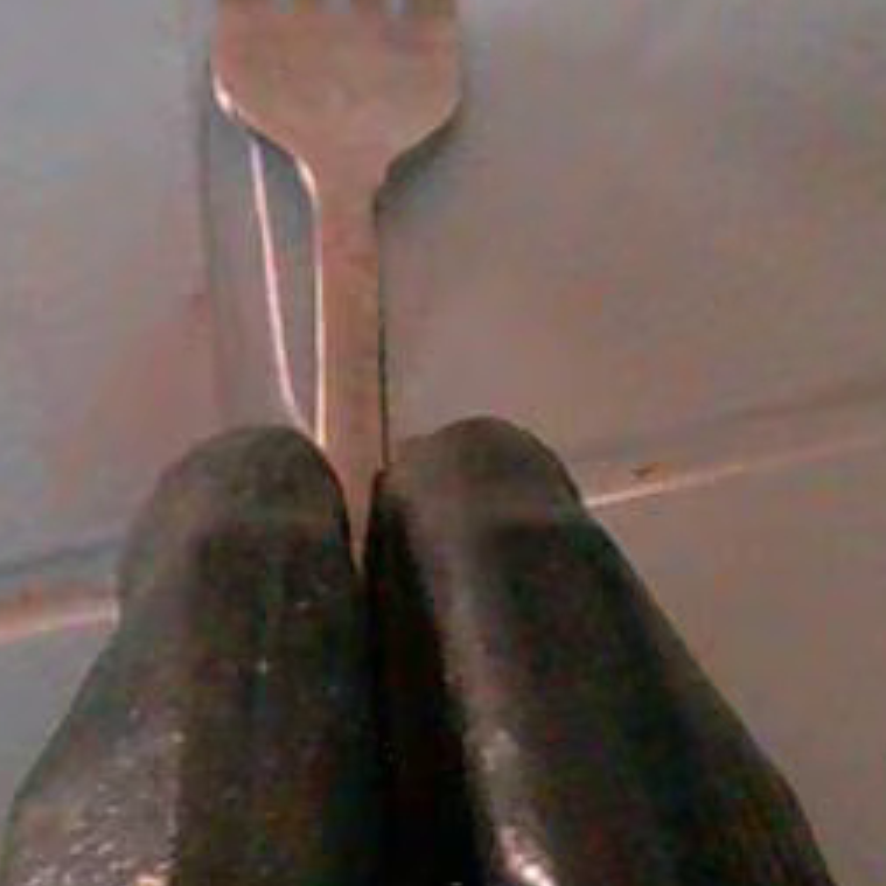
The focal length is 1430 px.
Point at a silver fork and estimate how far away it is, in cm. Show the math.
Location: (330, 71)
Opposite edges: (216, 78), (456, 99)
Size in the image = √((456 − 216)² + (99 − 78)²) = 241 px
Actual size ≈ 2.2 cm
Depth = focal length × actual size / size in the image = 1430 × 2.2 / 241 = 13.1 cm
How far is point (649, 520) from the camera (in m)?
0.115
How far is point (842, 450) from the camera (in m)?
0.120
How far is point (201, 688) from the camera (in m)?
0.065
